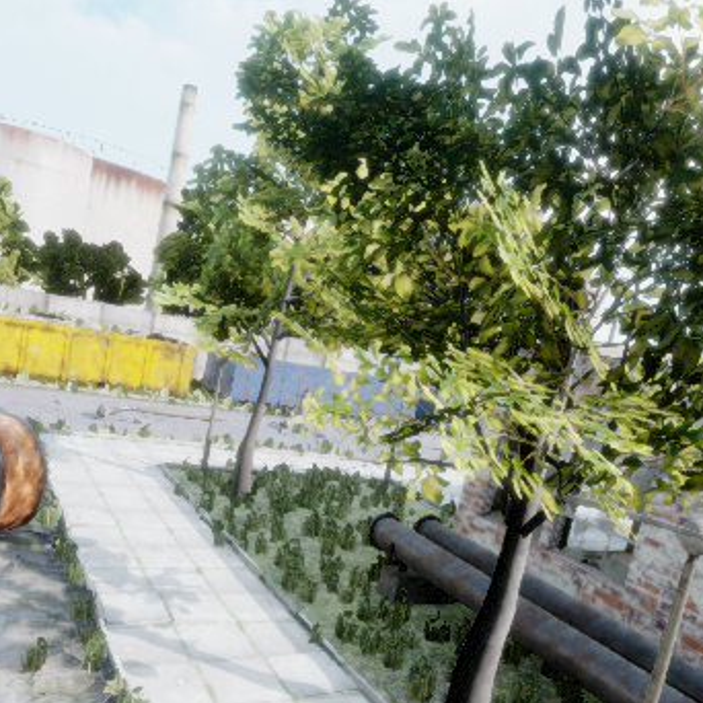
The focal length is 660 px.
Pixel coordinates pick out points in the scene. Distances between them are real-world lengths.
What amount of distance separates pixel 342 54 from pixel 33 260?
27.3 meters

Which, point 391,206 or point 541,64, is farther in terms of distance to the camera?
point 391,206

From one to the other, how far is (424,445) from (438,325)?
2656 centimetres

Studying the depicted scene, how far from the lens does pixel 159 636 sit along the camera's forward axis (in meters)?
8.49

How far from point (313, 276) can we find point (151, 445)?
1526cm

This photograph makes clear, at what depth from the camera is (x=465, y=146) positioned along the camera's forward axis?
498 cm

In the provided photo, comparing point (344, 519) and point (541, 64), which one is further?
point (344, 519)

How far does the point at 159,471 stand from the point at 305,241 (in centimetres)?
1216

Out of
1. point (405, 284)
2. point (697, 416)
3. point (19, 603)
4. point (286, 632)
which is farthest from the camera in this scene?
point (286, 632)

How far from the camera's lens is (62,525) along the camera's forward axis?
11797 millimetres

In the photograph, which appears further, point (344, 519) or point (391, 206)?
point (344, 519)

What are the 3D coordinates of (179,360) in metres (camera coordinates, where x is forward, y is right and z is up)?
(31.36, -8.44, -0.57)

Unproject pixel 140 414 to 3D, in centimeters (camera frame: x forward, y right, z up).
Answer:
(2495, -833, -253)

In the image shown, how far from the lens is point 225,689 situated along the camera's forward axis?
24.9 feet

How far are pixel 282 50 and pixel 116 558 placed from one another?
11174 mm

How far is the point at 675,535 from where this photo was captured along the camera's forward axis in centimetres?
1099

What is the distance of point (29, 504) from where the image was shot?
10464 millimetres

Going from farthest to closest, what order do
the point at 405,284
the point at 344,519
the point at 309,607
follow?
the point at 344,519, the point at 309,607, the point at 405,284

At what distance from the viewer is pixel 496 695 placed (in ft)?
29.4

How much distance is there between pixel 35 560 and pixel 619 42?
1027 cm

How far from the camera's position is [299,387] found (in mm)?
32316

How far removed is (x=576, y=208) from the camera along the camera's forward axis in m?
5.30

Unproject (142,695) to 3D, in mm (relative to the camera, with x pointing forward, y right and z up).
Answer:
(6502, -2246, -3698)
